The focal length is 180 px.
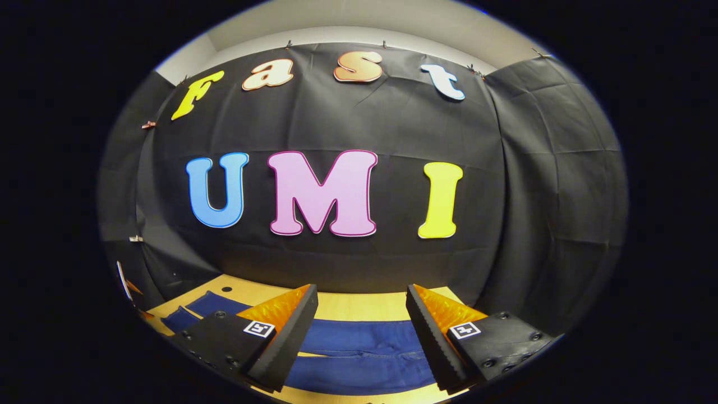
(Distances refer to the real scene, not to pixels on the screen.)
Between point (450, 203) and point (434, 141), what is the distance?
254mm

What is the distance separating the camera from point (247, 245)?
55.1 centimetres

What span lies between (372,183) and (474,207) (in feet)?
1.36

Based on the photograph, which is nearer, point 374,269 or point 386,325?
point 386,325

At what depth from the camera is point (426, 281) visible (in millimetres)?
637

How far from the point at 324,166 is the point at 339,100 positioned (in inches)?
10.64

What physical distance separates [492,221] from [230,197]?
1028 millimetres

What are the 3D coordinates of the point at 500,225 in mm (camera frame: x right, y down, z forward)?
(623, 95, 618)

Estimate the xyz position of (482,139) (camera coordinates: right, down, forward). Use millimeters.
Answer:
(499, -310, 558)

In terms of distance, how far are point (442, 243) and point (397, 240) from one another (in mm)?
185

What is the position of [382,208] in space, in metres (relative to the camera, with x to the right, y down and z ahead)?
(0.069, 0.007, 0.558)

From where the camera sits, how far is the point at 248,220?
0.53 metres

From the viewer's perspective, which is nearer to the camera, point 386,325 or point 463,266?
point 386,325

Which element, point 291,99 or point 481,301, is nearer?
point 291,99

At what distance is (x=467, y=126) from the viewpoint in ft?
1.80

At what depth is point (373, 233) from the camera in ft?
1.87

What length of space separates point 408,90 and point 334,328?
0.97 metres

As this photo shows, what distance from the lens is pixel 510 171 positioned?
54.8 centimetres

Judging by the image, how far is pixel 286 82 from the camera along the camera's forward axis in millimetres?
478

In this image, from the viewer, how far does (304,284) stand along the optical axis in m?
0.60

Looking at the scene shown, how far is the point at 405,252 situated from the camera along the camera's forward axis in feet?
1.96
